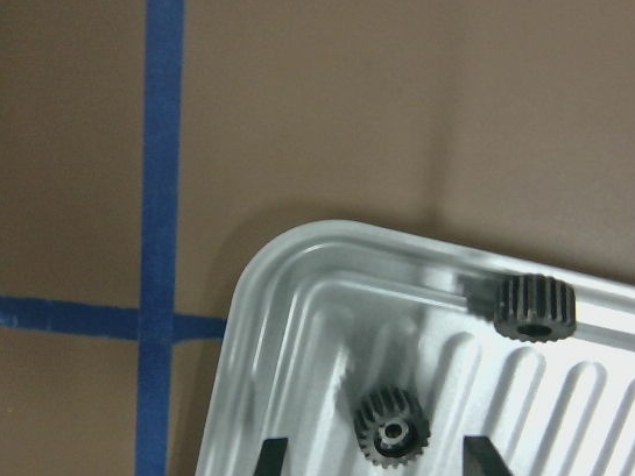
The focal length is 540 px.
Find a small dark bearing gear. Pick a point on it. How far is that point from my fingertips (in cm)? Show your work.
Where the fingertips would meet: at (375, 467), depth ≈ 16.0 cm
Small dark bearing gear: at (392, 424), depth ≈ 16.1 cm
Forward = object depth - fingertip depth = 16.1 - 16.0 = 0.1 cm
Right of the fingertips ≈ 0.5 cm
Down from the fingertips ≈ -1.3 cm
Total distance = √(forward² + right² + down²) = √(0.1² + 0.5² + (-1.3)²) = 1.4 cm
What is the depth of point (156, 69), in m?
0.144
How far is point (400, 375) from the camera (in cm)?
16.5
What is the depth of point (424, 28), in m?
0.145
